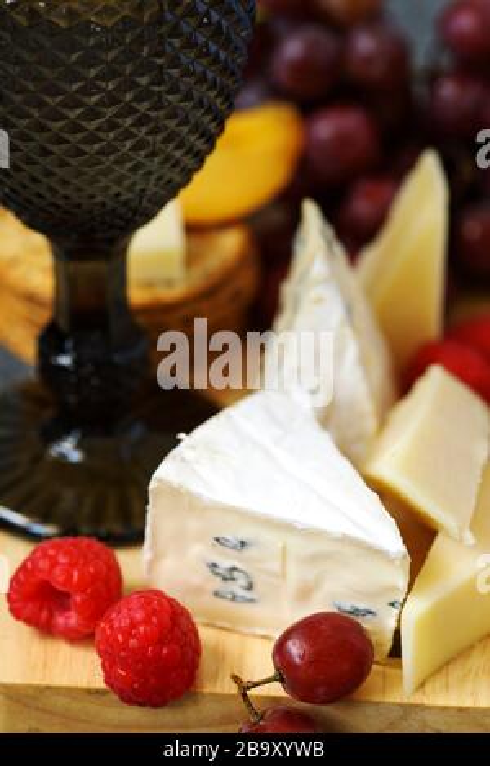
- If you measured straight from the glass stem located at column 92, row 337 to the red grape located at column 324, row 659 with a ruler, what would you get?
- 10.8 cm
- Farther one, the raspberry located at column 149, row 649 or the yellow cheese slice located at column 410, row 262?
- the yellow cheese slice
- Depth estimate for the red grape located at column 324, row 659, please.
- 50.0 cm
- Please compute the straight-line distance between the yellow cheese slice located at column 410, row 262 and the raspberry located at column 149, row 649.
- 15.5 cm
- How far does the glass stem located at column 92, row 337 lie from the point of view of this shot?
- 56.6 cm
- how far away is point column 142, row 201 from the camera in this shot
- 53.7 cm
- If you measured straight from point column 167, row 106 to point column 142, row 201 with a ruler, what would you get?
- 2.9 cm
